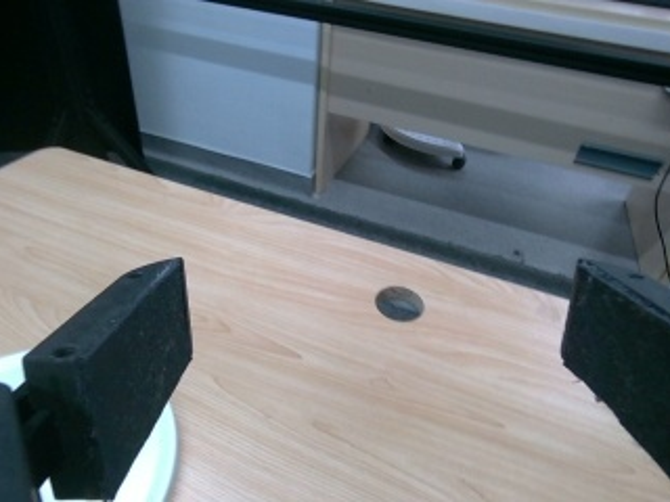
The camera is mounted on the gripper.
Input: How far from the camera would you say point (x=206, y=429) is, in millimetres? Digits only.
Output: 342
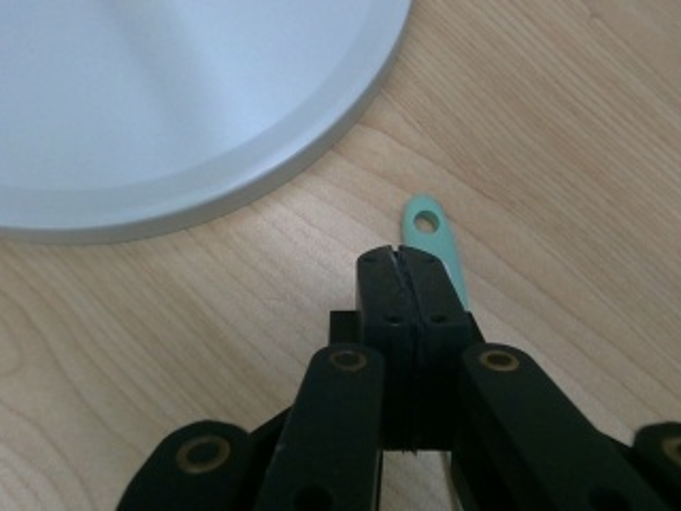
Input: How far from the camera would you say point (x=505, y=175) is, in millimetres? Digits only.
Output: 147
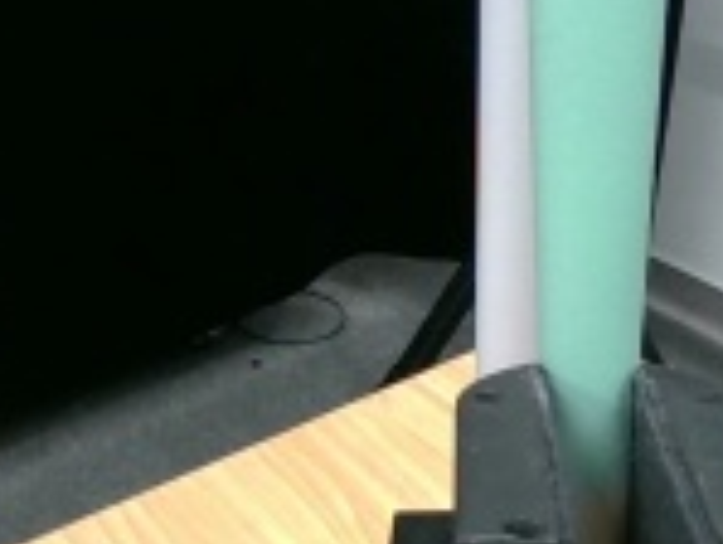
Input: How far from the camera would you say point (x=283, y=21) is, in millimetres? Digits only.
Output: 1595
